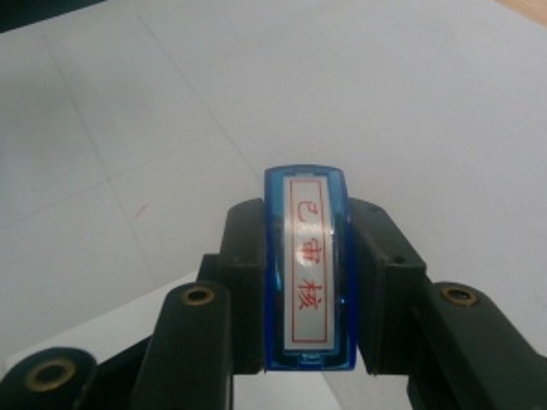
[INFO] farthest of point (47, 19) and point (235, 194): Point (47, 19)
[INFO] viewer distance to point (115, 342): 221 millimetres
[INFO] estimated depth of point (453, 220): 253 millimetres
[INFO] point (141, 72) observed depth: 357 millimetres
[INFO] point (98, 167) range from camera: 296 millimetres
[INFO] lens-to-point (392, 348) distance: 76 millimetres
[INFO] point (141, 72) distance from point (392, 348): 346 millimetres
